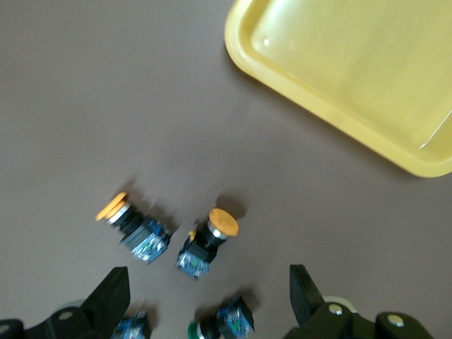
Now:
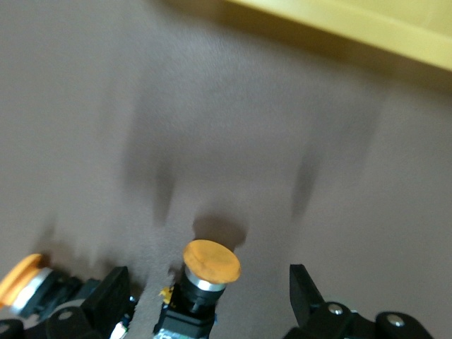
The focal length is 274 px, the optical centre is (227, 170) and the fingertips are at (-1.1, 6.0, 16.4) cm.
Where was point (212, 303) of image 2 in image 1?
[217, 245]
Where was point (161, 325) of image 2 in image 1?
[186, 249]
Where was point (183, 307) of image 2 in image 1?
[201, 243]
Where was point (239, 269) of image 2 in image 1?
[237, 230]
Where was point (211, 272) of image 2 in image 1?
[223, 227]
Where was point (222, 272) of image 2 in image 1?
[228, 229]
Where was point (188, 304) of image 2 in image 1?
[205, 242]
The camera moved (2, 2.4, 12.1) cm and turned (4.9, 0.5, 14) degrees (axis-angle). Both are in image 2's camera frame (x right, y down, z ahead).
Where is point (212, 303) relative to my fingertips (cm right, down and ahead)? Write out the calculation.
Match in image 1: (217, 245)
Lens distortion: small
With the camera's turn undone = (217, 245) rotated by (-4.9, -0.5, -14) degrees = (236, 271)
Disparity in y = 271 − 303 = -32 px
Pixels from centre = 271 − 170 = 101 px
Depth = (focal length × move down − pixels from centre × move ahead) ÷ disparity = (274 × 2.4 − 101 × 12.1) ÷ (-32) = (657.6 − 1222.1) ÷ (-32) = -564.5 ÷ (-32) = 17.6 cm
Right of the camera = (x − centre x) × depth ÷ focal length = (212 − 227) × 17.6 ÷ 274 = -1.0 cm
Down from the camera = (y − centre y) × depth ÷ focal length = (303 − 170) × 17.6 ÷ 274 = 8.5 cm
Offset = (right, down, depth) − fingertips = (-1.0, 8.5, 17.6) − (-1.1, 6.0, 16.4) = (0.1, 2.5, 1.2) cm
Between the fingers? no
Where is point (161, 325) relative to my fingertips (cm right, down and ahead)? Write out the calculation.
Match in image 1: (186, 249)
Lens distortion: small
With the camera's turn undone = (186, 249) rotated by (-4.9, -0.5, -14) degrees = (206, 283)
Disparity in x = 206 − 161 = 45 px
Pixels from centre = 206 − 227 = -21 px
Depth = (focal length × move right − pixels from centre × move ahead) ÷ disparity = (274 × 2 − (-21) × 12.1) ÷ 45 = (548 − (-254.1)) ÷ 45 = 802.1 ÷ 45 = 17.8 cm
Right of the camera = (x − centre x) × depth ÷ focal length = (161 − 227) × 17.8 ÷ 274 = -4.3 cm
Down from the camera = (y − centre y) × depth ÷ focal length = (325 − 170) × 17.8 ÷ 274 = 10.1 cm
Offset = (right, down, depth) − fingertips = (-4.3, 10.1, 17.8) − (-1.1, 6.0, 16.4) = (-3.2, 4.1, 1.4) cm
Between the fingers? no
